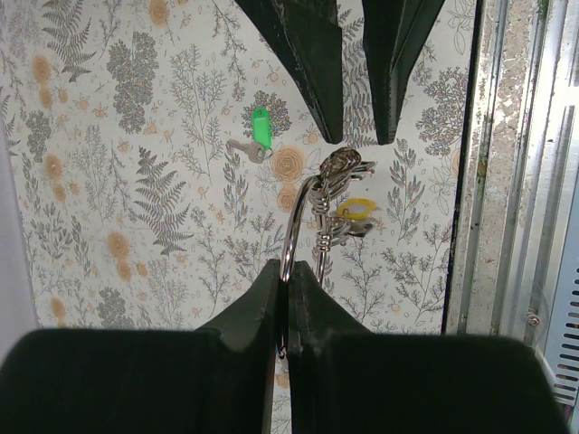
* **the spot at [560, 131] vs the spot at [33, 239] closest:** The spot at [560, 131].
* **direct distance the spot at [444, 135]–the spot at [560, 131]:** 9 cm.
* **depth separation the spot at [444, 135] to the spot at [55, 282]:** 28 cm.
